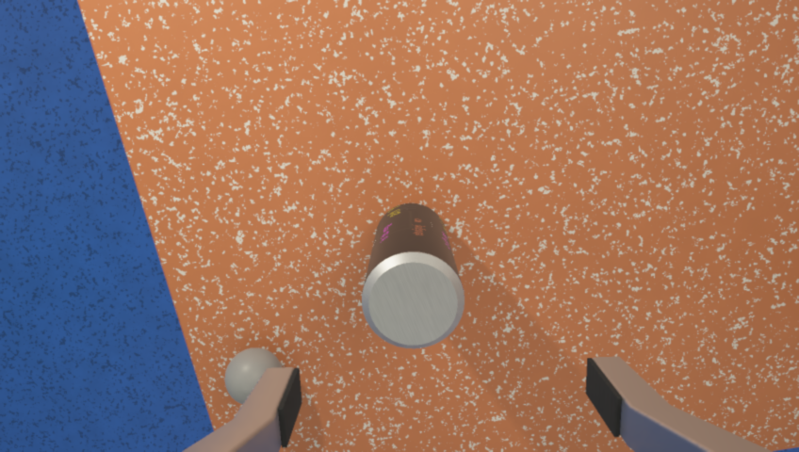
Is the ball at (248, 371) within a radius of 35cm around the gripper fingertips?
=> yep
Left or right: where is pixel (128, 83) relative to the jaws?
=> left
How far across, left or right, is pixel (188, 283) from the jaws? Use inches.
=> 7in left
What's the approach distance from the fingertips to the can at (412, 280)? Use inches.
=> 4in
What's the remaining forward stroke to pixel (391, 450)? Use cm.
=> 25cm
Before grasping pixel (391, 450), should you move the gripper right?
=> nope
